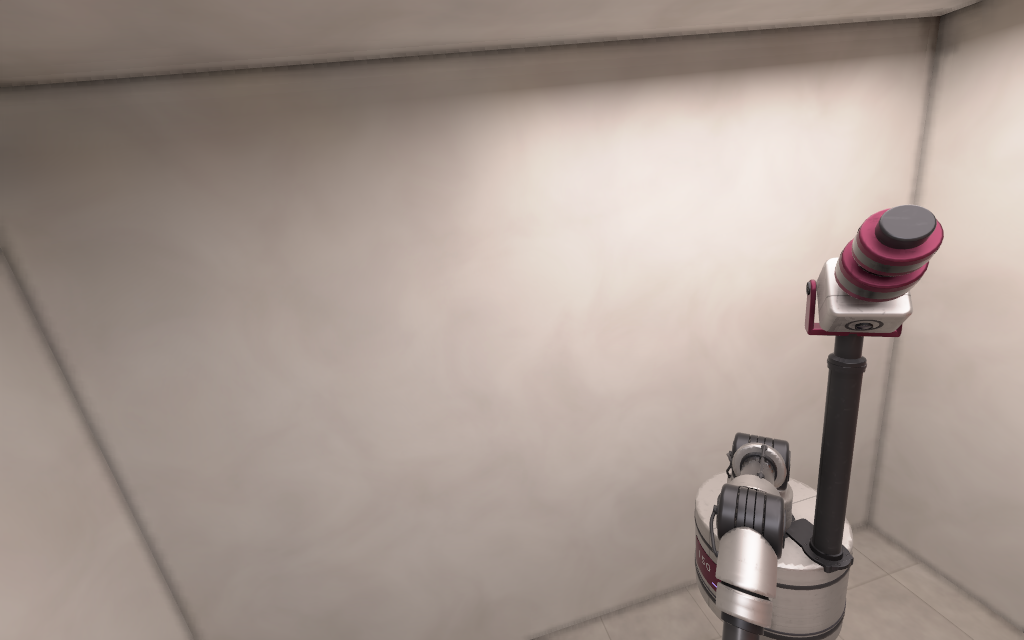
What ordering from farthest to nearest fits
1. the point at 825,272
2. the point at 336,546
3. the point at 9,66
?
the point at 336,546 > the point at 9,66 > the point at 825,272

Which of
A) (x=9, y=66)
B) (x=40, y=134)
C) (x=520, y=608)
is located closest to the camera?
(x=9, y=66)

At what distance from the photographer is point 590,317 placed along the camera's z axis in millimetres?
1520

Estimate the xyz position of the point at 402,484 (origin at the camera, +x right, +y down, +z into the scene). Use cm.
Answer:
(-40.7, 61.1, 152.3)

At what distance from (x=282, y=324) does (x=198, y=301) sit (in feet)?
0.762

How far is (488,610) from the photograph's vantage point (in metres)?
1.769

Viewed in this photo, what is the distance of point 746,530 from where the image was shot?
0.658m

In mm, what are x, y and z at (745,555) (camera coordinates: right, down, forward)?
(361, 365, 635)

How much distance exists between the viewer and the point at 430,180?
50.22 inches

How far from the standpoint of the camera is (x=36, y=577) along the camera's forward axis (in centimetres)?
101.1

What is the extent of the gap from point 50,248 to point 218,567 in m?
1.137

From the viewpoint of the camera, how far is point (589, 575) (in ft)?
6.066

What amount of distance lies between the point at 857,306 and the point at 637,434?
114.5 centimetres

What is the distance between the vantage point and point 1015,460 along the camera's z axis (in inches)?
61.46

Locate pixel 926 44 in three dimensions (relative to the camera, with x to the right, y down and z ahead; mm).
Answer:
(1560, -1037, 1543)

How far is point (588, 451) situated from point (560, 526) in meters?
0.362

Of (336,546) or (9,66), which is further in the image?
(336,546)

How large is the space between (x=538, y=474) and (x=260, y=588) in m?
1.099

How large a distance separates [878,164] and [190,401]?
2.639 metres

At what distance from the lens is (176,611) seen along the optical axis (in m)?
1.436

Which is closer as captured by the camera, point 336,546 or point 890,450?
point 336,546

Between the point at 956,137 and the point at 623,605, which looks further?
the point at 623,605

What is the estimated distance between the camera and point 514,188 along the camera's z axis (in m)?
1.339
